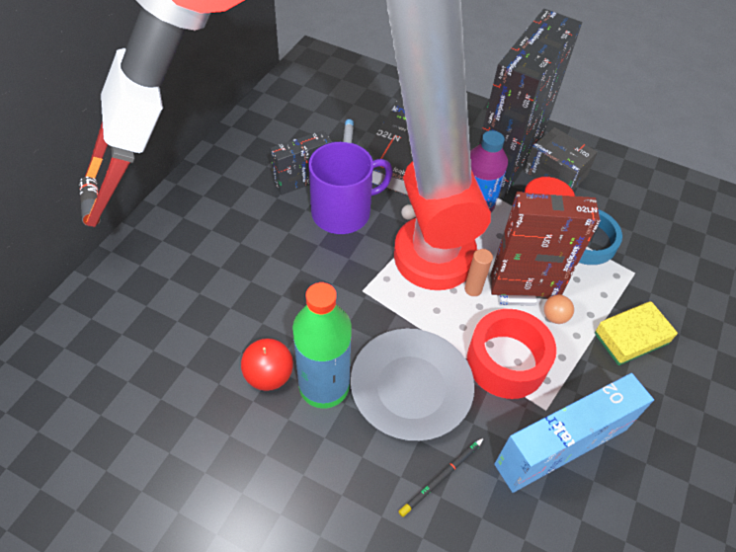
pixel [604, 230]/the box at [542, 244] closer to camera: the box at [542, 244]
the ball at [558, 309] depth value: 0.86 meters
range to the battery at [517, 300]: 0.90 meters
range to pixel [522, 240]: 0.82 meters
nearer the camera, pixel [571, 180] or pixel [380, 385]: pixel [380, 385]
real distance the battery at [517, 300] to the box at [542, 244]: 0.11 meters
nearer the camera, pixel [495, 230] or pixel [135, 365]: pixel [135, 365]
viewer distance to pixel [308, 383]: 0.76 meters
